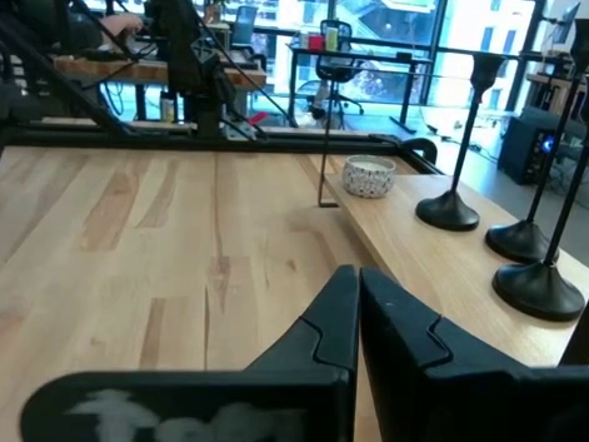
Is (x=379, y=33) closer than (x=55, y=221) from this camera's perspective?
No

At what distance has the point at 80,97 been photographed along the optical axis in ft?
2.198

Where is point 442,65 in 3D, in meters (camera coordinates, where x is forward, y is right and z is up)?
(4.028, 1.511, 1.586)

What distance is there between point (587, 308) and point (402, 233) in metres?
0.246

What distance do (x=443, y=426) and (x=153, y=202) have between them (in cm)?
51.8

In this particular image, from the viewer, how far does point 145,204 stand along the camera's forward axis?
0.519 m

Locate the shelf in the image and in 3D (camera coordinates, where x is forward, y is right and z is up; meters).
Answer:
[480,272], at (0.338, 0.161, -0.044)

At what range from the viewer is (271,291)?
376mm

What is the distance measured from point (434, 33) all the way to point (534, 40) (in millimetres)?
1058

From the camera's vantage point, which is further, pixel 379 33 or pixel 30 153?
pixel 379 33

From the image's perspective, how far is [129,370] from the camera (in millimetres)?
287

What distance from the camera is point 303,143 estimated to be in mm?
774

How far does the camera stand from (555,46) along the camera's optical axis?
12.291ft

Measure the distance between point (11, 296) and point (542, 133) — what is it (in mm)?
3624

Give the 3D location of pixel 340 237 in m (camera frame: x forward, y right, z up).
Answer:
(0.477, 0.055, -0.019)

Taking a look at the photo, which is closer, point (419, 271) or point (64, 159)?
point (419, 271)

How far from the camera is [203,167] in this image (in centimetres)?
65.5

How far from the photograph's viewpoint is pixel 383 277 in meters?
0.097
